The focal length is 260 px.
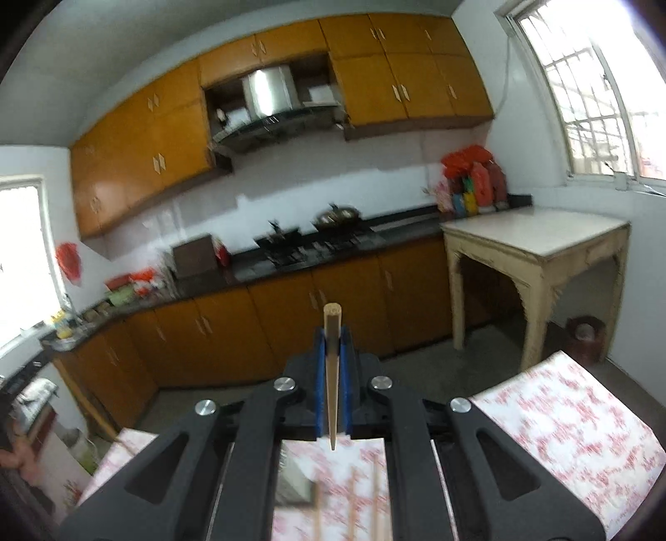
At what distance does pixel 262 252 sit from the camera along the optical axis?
1955 millimetres

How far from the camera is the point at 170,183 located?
1436 mm

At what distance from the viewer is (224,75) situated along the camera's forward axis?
1257 mm

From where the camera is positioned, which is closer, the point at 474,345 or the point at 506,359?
the point at 506,359

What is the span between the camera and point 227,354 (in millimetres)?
1548

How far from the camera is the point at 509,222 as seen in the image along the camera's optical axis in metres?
1.028

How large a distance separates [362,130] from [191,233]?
1.570 meters

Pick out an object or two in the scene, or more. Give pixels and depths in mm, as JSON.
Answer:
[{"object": "cream side table", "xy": [537, 237], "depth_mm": 711}]

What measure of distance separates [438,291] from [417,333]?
1.021 feet

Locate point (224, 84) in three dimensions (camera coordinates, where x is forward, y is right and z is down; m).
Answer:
(1.336, -0.760, -1.330)

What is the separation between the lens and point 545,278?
593 mm

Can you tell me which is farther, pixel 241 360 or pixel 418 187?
pixel 418 187

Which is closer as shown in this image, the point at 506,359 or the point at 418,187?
the point at 506,359

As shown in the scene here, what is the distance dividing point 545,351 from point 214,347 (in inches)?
80.93

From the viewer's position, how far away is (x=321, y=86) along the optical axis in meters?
1.642

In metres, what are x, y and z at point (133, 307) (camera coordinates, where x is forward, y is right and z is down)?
(1.509, -1.518, 0.273)

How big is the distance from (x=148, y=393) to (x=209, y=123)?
6.889 feet

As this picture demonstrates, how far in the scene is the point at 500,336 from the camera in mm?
1438
